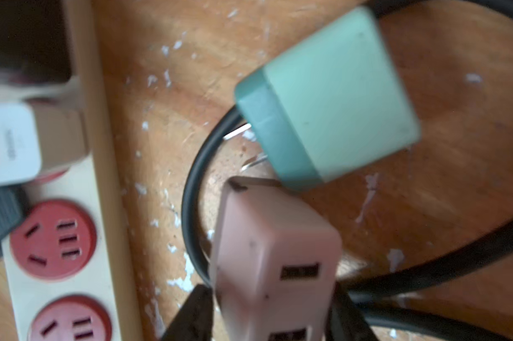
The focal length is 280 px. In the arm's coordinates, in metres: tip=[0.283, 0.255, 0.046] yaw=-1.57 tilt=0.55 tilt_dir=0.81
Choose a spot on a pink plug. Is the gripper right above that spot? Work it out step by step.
Pink plug: pixel (274, 263)
Spot straight below the gripper: (268, 298)
Gap right in the image ≈ 0.008 m
Gap up in the image ≈ 0.022 m
Image right, in the arm's axes = (cos(yaw), sin(yaw)) = (cos(-1.57), sin(-1.57)) = (0.001, -1.000)
Image up, in the arm's axes = (-sin(yaw), cos(yaw)) = (1.000, 0.001)
Move = gap right * image right + gap up * image up = 0.008 * (0.001, -1.000) + 0.022 * (1.000, 0.001) = (0.022, -0.008) m
Goal = tip + move = (0.283, 0.255) + (0.022, -0.008) = (0.305, 0.247) m
Distance to move = sqrt(0.022^2 + (-0.008)^2) = 0.023 m
Lined up (within 0.02 m)? 0.023 >= 0.02, so no
